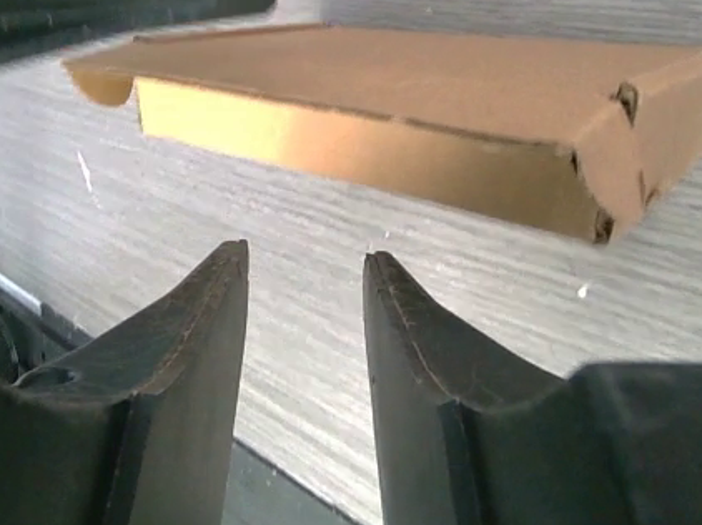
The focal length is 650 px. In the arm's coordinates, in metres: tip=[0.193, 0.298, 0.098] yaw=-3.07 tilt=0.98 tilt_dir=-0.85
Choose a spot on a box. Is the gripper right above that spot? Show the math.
Box: pixel (558, 135)
Where the gripper would land: (479, 211)
Error right in the image ≈ 0.064 m
Error up in the image ≈ 0.034 m
Image right, in the arm's axes = (cos(yaw), sin(yaw)) = (cos(-3.07), sin(-3.07)) = (-0.997, -0.072)
Image up, in the arm's axes = (-sin(yaw), cos(yaw)) = (0.072, -0.997)
Move = error right · image right + error up · image up = 0.064 · (-0.997, -0.072) + 0.034 · (0.072, -0.997) = (-0.061, -0.039) m
New position = tip + move = (0.193, 0.298) + (-0.061, -0.039) = (0.132, 0.259) m
Length of the move = √((-0.061)² + (-0.039)²) = 0.072 m
Lined up (within 0.02 m)? 0.072 ≥ 0.02, so no
